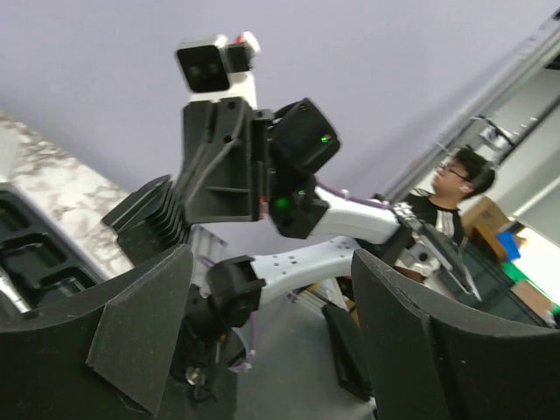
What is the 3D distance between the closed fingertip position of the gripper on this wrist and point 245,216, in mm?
128

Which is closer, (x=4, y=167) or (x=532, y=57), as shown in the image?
(x=4, y=167)

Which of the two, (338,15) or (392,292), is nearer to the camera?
(392,292)

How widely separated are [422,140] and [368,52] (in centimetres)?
23.3

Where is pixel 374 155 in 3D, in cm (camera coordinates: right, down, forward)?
(20.9, -13.3, 77.5)

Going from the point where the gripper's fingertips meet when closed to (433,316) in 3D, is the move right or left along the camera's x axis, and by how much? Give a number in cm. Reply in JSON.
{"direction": "right", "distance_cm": 4.0}

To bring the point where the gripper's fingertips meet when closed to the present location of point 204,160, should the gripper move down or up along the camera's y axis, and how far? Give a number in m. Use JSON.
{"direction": "up", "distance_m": 0.057}

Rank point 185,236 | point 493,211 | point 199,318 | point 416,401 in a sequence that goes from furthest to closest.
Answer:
1. point 493,211
2. point 199,318
3. point 185,236
4. point 416,401

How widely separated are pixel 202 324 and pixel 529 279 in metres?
2.339

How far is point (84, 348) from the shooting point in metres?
0.071

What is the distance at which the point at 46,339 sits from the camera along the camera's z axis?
6.0 cm

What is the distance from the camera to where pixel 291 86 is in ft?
2.249

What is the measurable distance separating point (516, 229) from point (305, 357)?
258.5cm

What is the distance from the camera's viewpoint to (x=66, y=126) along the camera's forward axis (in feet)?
2.215

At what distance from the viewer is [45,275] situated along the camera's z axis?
0.382 meters

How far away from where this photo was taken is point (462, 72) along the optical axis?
2.332 ft

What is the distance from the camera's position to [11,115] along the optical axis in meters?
0.648

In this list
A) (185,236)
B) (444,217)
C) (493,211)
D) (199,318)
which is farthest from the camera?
(493,211)

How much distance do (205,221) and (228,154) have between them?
0.065 meters

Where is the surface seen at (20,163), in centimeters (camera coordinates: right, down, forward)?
(-43.4, -8.5, 56.2)

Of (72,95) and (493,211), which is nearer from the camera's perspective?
(72,95)

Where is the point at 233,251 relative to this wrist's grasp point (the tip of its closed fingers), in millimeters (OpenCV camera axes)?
(-115, 73, 699)

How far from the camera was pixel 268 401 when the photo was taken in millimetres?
559

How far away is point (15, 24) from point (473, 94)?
896 millimetres

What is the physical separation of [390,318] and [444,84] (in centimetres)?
76.1

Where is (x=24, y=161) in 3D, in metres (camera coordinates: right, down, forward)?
(-0.435, -0.089, 0.570)

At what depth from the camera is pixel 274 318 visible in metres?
0.762
